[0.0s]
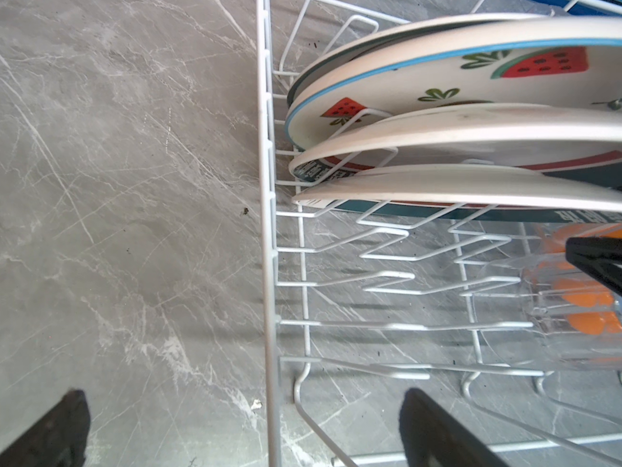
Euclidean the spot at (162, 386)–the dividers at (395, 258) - 8 inches
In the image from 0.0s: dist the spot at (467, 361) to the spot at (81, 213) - 13 inches
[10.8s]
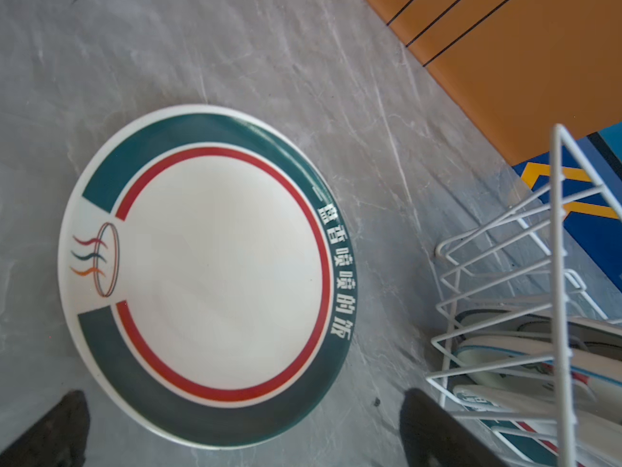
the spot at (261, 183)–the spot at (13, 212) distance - 5 inches
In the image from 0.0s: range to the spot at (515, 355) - 13 inches
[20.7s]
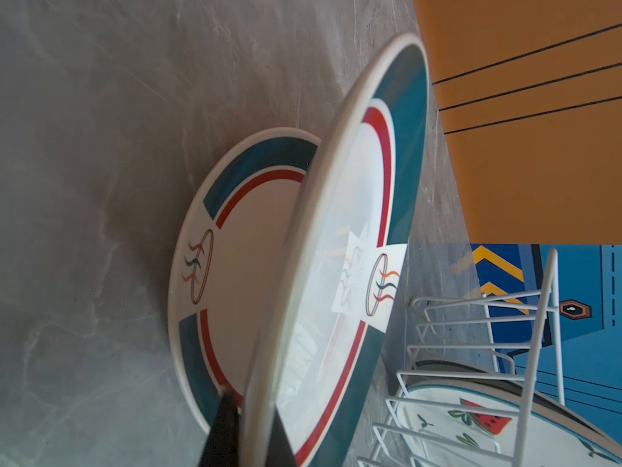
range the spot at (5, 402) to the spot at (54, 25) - 5 inches
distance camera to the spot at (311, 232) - 3 inches
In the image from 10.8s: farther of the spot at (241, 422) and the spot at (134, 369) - The spot at (241, 422)
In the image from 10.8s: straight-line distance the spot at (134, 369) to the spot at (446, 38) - 19 inches
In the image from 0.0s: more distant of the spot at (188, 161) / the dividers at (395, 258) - The dividers at (395, 258)
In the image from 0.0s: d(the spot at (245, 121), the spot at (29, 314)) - 8 inches
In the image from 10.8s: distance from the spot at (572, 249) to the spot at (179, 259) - 23 inches
